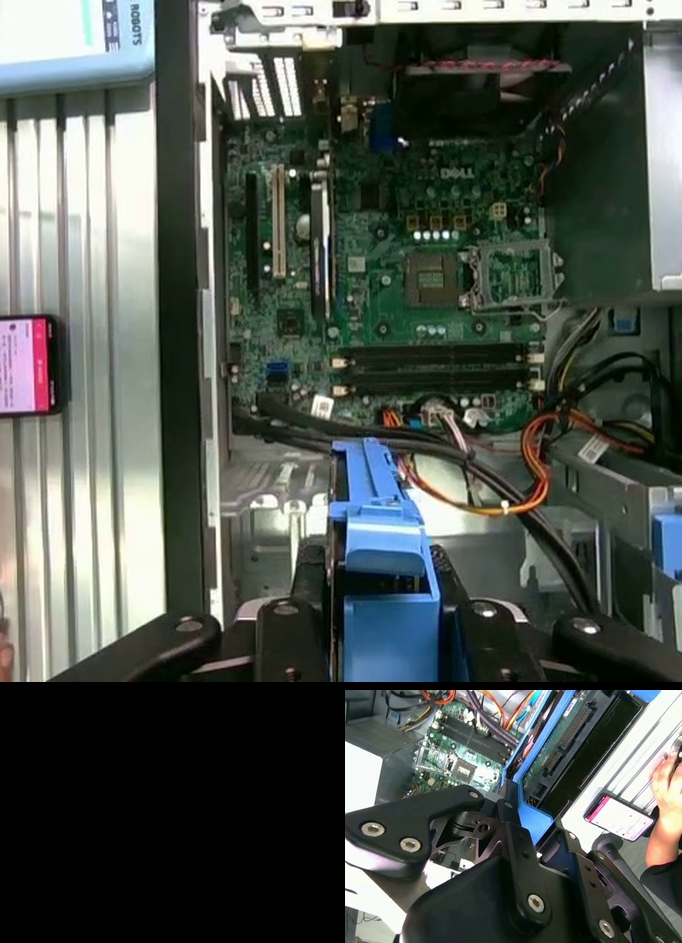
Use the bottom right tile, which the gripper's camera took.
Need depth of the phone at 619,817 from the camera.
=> 0.492 m
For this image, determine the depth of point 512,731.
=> 0.389 m
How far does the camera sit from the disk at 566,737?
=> 0.120 m
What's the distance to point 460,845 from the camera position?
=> 0.435 m
